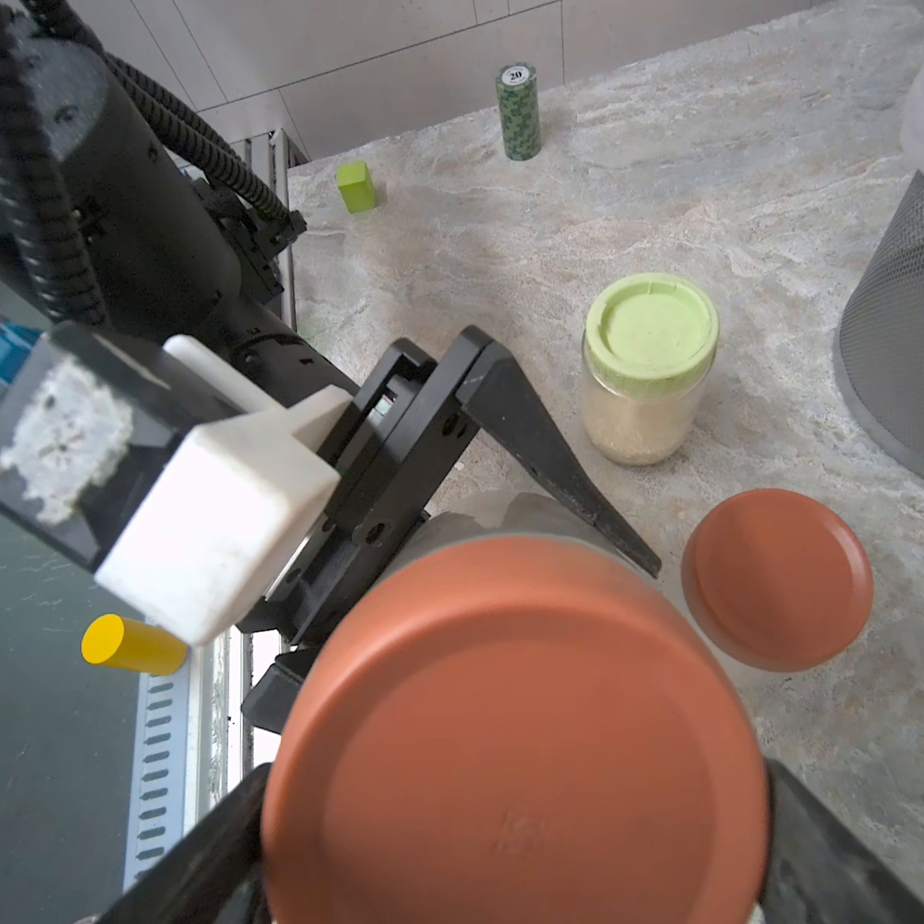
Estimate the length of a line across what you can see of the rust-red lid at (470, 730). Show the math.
Actual span ≈ 7.2 cm
Edges: (284, 730), (751, 730)
Apparent span = 751 − 284 = 467 px
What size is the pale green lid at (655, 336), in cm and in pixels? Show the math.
Actual span ≈ 8.0 cm
Edges: (585, 336), (718, 336)
Apparent span = 718 − 585 = 133 px
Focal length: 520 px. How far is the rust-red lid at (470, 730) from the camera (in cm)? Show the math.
Depth = focal length × actual span / apparent span = 520 × 7.2 / 467 = 8.0 cm
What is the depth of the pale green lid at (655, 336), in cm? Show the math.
Depth = focal length × actual span / apparent span = 520 × 8.0 / 133 = 31.3 cm
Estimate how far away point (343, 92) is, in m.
0.63
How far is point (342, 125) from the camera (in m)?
0.65
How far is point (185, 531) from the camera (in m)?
0.09
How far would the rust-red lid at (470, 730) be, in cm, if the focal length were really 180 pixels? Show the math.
Depth = focal length × actual span / apparent span = 180 × 7.2 / 467 = 2.8 cm
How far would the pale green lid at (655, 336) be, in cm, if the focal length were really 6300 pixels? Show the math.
Depth = focal length × actual span / apparent span = 6300 × 8.0 / 133 = 378.9 cm
